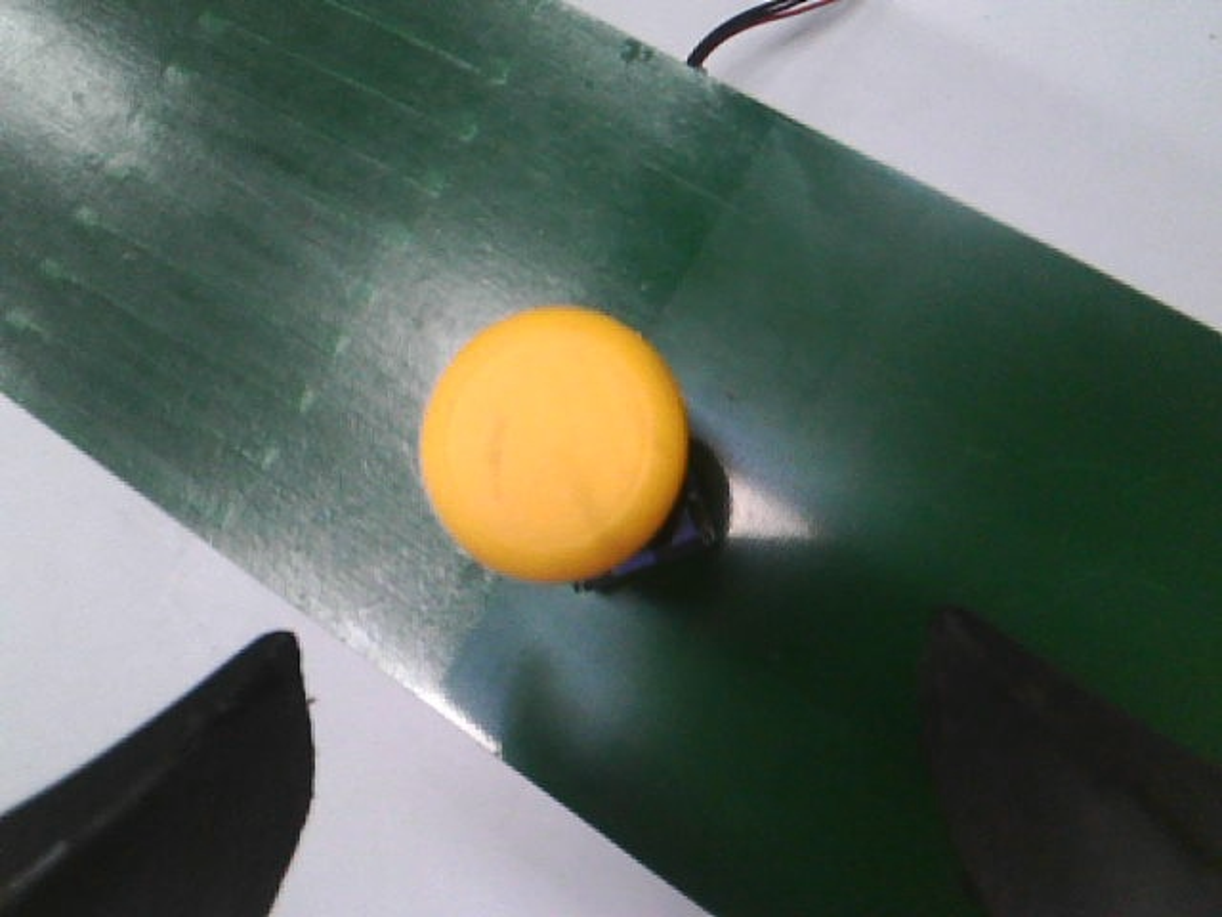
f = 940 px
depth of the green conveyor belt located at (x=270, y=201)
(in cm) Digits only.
22.3
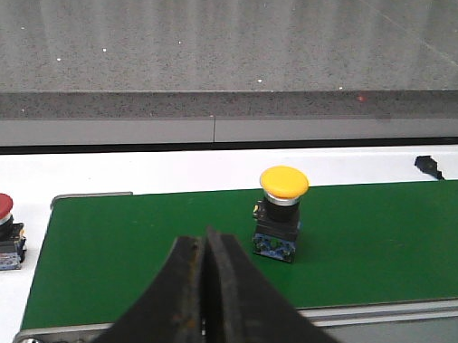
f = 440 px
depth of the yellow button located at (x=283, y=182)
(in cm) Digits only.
35.2
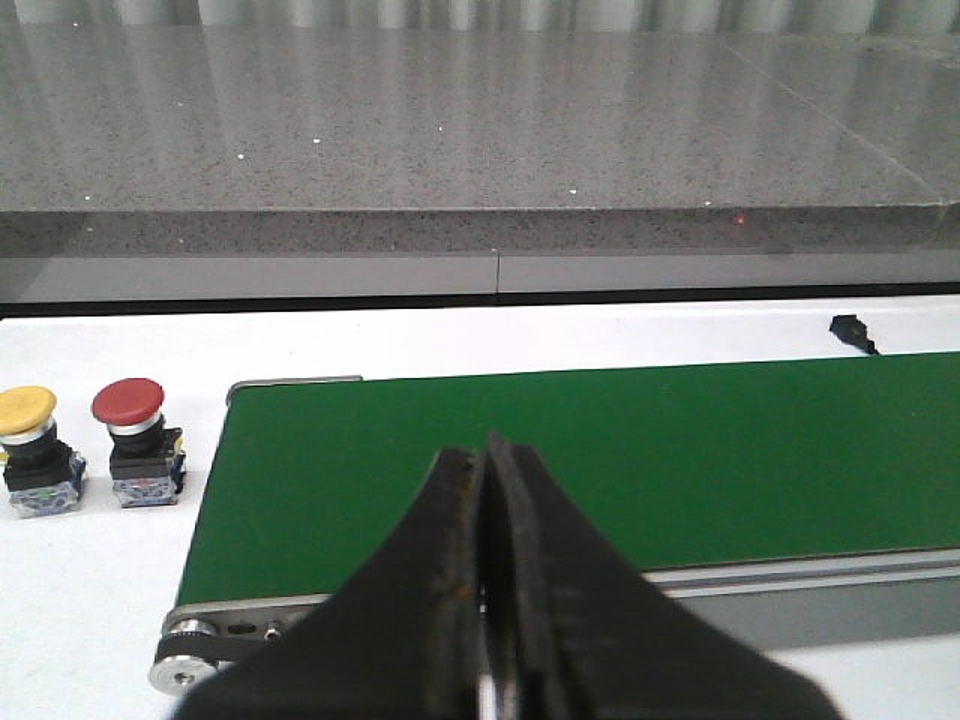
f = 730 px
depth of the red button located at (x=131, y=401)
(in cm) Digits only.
42.2
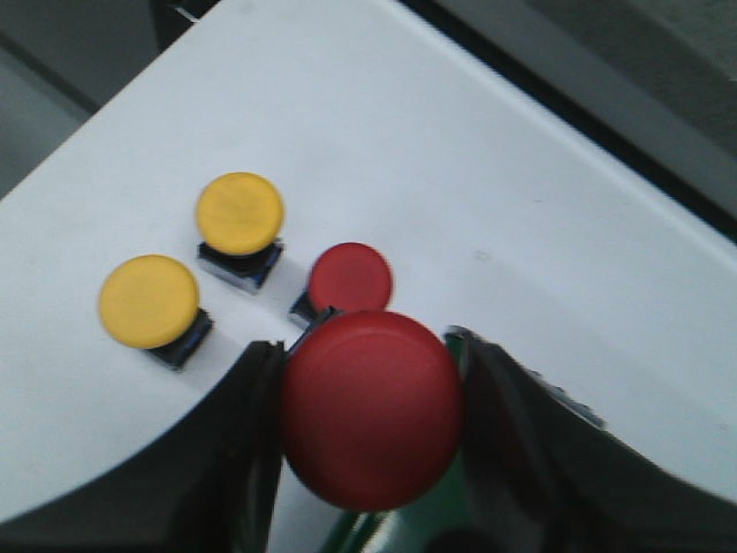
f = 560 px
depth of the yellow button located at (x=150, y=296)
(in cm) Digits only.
22.8
